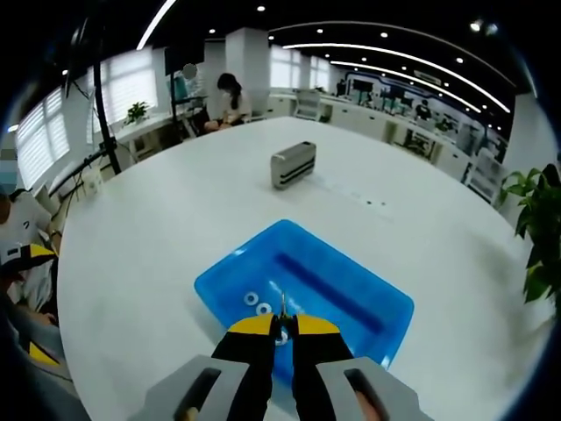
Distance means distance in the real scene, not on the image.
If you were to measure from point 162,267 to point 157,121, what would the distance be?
1.942 meters

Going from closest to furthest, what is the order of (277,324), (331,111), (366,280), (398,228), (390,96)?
(277,324) < (366,280) < (398,228) < (331,111) < (390,96)

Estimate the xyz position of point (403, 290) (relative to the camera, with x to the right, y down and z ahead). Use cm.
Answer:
(15.4, 8.4, 18.9)

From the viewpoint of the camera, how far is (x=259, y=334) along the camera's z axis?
7.5 cm

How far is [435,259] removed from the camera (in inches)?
8.79

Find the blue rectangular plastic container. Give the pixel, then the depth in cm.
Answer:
(351, 307), 17.4 cm

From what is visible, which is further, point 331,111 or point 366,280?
point 331,111

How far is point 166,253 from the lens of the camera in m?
0.222

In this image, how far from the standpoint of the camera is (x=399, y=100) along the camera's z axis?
3.291 metres

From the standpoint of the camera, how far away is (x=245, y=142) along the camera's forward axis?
55.5cm

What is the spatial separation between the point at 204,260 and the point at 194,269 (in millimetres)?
19

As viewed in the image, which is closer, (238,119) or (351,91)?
(238,119)

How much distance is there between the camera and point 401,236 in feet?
0.855

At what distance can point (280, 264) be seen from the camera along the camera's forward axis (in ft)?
0.711

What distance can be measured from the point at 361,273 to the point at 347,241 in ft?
0.322

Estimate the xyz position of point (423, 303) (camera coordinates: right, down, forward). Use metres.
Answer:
(0.182, 0.102, 0.172)

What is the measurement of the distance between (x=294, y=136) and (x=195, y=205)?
46.7 centimetres

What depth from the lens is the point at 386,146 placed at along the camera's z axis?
25.37 inches
